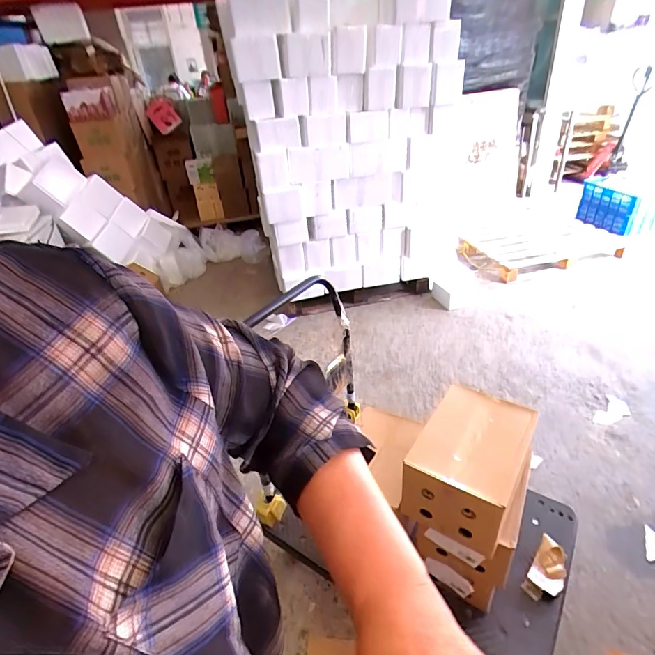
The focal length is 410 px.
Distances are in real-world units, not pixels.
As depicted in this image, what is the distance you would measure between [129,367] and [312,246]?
2460mm

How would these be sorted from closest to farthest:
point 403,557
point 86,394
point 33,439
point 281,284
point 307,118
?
point 33,439 < point 86,394 < point 403,557 < point 307,118 < point 281,284

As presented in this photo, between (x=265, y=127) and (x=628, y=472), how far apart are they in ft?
7.373

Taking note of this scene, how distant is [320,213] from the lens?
7.868 ft

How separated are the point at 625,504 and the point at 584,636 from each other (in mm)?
503

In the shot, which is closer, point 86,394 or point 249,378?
point 86,394

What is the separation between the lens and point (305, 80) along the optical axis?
80.11 inches

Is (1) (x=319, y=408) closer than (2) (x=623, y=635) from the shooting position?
Yes

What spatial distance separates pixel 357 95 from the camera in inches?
86.46

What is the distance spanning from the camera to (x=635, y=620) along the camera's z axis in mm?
1210

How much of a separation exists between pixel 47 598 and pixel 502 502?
29.88 inches

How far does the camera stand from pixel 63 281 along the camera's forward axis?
22.6cm

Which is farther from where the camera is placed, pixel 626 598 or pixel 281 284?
pixel 281 284

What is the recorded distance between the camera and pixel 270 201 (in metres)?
2.349

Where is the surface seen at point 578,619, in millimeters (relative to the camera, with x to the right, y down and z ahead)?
(737, 856, 1218)

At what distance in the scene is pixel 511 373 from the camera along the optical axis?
7.117 feet

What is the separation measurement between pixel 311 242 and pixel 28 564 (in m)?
2.514

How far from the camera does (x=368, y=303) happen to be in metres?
2.724

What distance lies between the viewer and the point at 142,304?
0.810 feet

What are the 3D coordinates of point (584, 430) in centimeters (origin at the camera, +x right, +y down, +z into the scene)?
(110.8, 44.2, 178.6)

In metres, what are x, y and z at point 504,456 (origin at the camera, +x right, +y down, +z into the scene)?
(0.358, 0.261, 0.837)

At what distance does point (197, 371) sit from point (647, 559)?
167.6 centimetres

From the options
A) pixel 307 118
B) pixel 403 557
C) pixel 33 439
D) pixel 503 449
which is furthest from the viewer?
pixel 307 118
